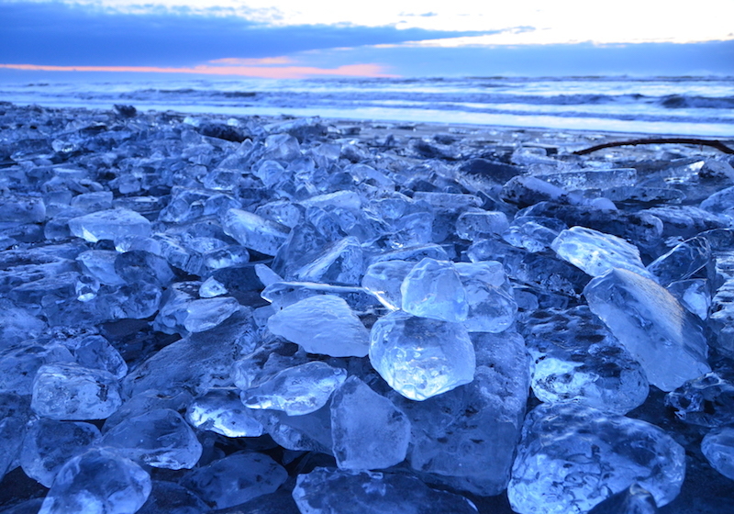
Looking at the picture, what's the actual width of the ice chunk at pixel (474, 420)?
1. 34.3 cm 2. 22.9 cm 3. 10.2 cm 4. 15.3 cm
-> 2. 22.9 cm
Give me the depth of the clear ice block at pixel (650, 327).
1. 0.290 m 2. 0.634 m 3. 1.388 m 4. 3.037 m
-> 3. 1.388 m
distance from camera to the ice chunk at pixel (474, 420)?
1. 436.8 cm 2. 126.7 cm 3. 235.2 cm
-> 2. 126.7 cm
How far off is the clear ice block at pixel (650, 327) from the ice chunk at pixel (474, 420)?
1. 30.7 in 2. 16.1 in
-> 2. 16.1 in
